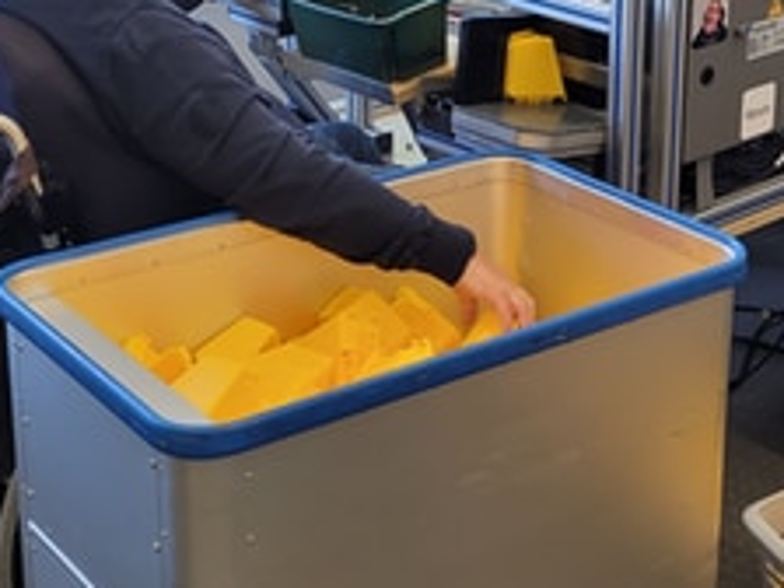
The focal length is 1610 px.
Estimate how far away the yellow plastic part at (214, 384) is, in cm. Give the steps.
Edge pixels: (241, 360), (208, 419)
Real span ≈ 6.9 cm
Span in the image = sqrt((241 - 208)^2 + (419 - 360)^2) = 68 px
Distance = focal length * real span / span in the image = 1610 * 6.9 / 68 = 163.4 cm
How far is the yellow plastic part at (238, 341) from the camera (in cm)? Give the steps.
Edge pixels: (201, 360), (269, 324)
Real span ≈ 8.8 cm
Span in the image = sqrt((269 - 201)^2 + (360 - 324)^2) = 77 px
Distance = focal length * real span / span in the image = 1610 * 8.8 / 77 = 184.0 cm
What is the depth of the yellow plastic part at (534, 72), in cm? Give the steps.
Edge pixels: (533, 30), (533, 105)
Real span ≈ 11.0 cm
Span in the image = 105 - 30 = 75 px
Distance = focal length * real span / span in the image = 1610 * 11.0 / 75 = 236.1 cm
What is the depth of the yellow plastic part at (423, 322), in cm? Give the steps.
Edge pixels: (393, 292), (457, 347)
Real span ≈ 10.2 cm
Span in the image = sqrt((457 - 393)^2 + (347 - 292)^2) = 84 px
Distance = focal length * real span / span in the image = 1610 * 10.2 / 84 = 195.5 cm
